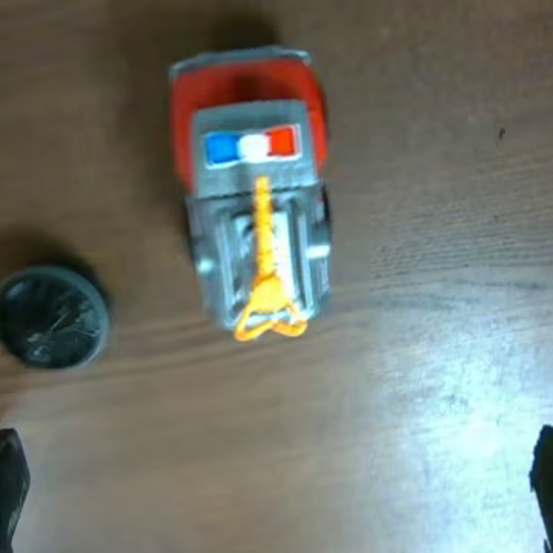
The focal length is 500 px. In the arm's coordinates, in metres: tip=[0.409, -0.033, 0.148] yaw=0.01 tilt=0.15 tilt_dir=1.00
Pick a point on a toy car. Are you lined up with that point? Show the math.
Toy car: at (249, 115)
Where the gripper would land: (249, 303)
Gap right in the picture ≈ 0.001 m
Gap up in the picture ≈ 0.062 m
Picture right, in the arm's axes = (cos(yaw), sin(yaw)) = (cos(0.01), sin(0.01)) = (1.000, 0.010)
Picture up, in the arm's axes = (-sin(yaw), cos(yaw)) = (-0.010, 1.000)
Move = gap right × picture right + gap up × picture up = 0.001 × (1.000, 0.010) + 0.062 × (-0.010, 1.000) = (0.000, 0.062) m
Goal = tip + move = (0.409, -0.033) + (0.000, 0.062) = (0.409, 0.029) m
Length of the move = √(0.000² + 0.062²) = 0.062 m
Lined up (within 0.02 m)? 0.062 ≥ 0.02, so no
